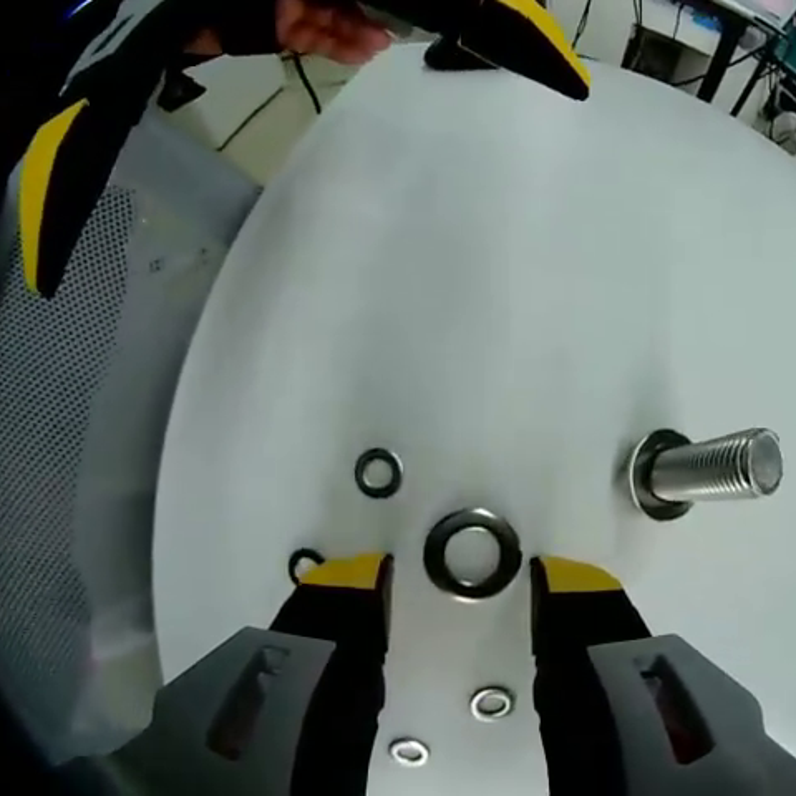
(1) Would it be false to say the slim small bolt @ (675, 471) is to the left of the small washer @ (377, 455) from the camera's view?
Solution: Yes.
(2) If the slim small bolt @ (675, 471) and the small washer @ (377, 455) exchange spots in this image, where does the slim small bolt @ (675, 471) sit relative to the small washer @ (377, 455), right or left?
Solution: Left.
